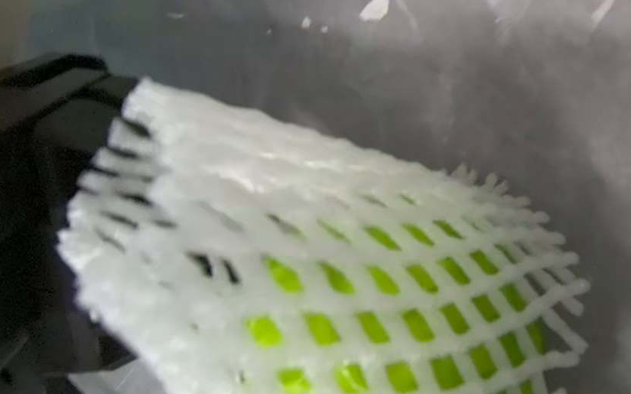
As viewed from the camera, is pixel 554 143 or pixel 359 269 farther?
pixel 554 143

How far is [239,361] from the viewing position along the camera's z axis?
101 millimetres

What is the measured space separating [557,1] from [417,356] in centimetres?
10.9

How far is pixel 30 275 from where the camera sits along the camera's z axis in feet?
0.49

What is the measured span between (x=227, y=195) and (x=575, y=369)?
9.9cm

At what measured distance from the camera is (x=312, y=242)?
0.10m

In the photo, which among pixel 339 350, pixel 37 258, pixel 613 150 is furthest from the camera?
pixel 37 258

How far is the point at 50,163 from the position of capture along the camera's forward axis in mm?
149

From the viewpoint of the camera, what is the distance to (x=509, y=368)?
0.10 meters

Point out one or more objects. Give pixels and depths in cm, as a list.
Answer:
- custard apple (326, 328): 9.8 cm

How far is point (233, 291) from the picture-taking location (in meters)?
0.10

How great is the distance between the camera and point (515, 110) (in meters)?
0.15

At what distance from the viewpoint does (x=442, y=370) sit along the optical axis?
9.5 cm

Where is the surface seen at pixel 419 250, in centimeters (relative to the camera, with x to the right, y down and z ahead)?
(2.2, 1.0, 10.5)

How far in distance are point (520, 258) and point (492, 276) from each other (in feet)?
0.05

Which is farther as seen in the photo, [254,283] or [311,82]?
[311,82]

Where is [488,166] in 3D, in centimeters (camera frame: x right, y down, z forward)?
(5.4, -0.9, 15.4)
